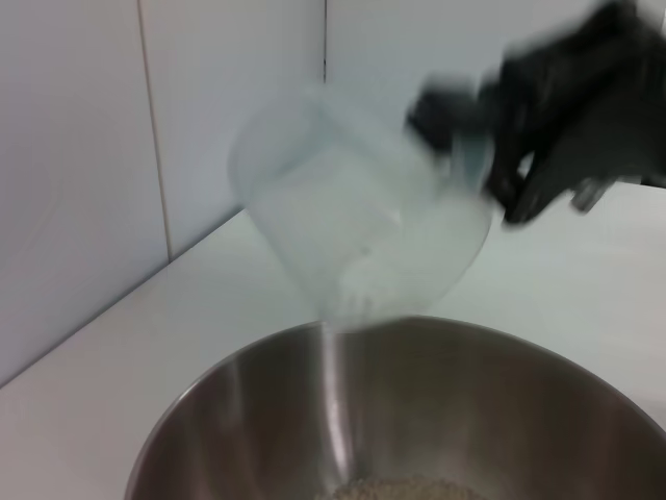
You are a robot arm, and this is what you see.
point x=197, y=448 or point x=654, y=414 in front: point x=197, y=448
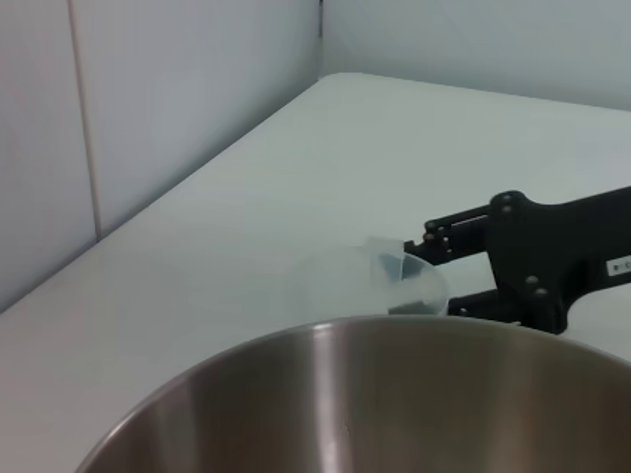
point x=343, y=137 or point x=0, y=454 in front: point x=0, y=454
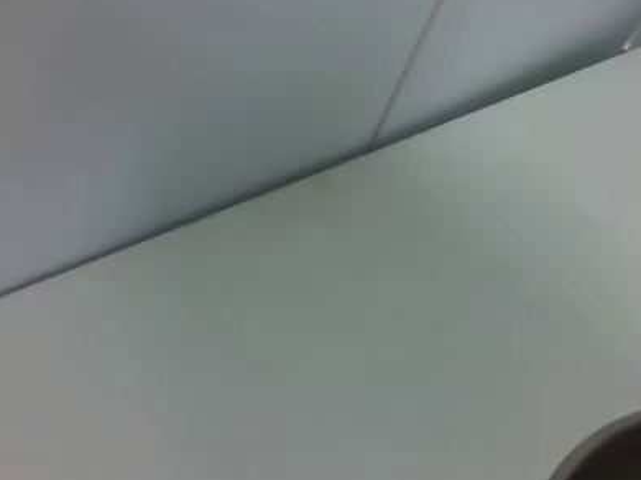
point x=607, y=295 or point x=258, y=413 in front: point x=258, y=413
